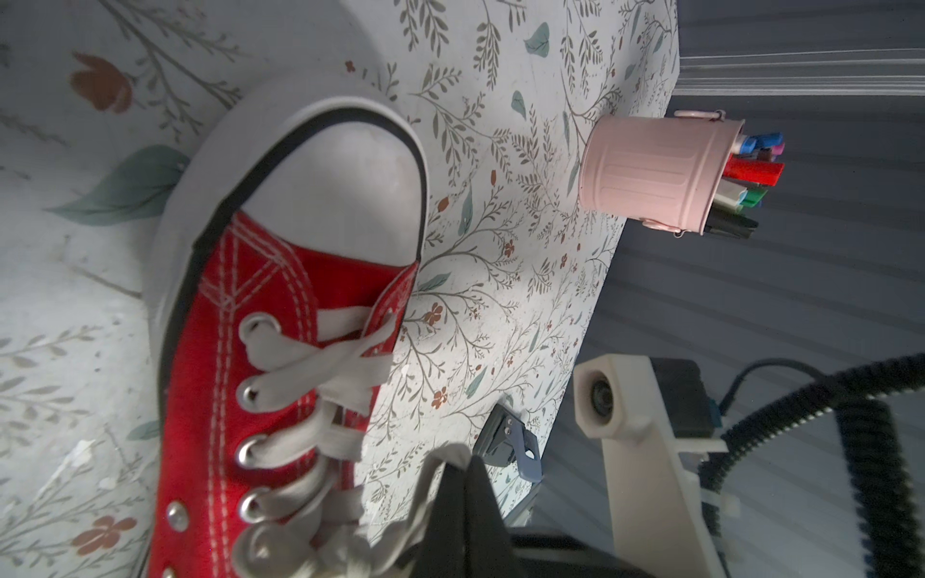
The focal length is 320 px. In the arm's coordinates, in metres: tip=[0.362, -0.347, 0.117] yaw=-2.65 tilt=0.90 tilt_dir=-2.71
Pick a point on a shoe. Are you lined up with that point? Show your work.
Shoe: at (281, 271)
Where the gripper would land if lowered vertically: (375, 403)
Offset right in the picture: about -0.016 m
Offset up in the picture: about 0.051 m
Picture right, in the arm's axes = (cos(yaw), sin(yaw)) = (cos(-2.65), sin(-2.65)) = (-0.882, -0.472)
Picture up, in the arm's axes = (-sin(yaw), cos(yaw)) = (0.472, -0.882)
Move = offset right * picture right + offset up * picture up = -0.016 * (-0.882, -0.472) + 0.051 * (0.472, -0.882) = (0.038, -0.037) m
Target = tip + move = (0.362, -0.347) + (0.038, -0.037) = (0.400, -0.384) m
Length of the move = sqrt(0.038^2 + (-0.037)^2) = 0.053 m
Lined up (within 0.02 m)? 0.053 >= 0.02, so no
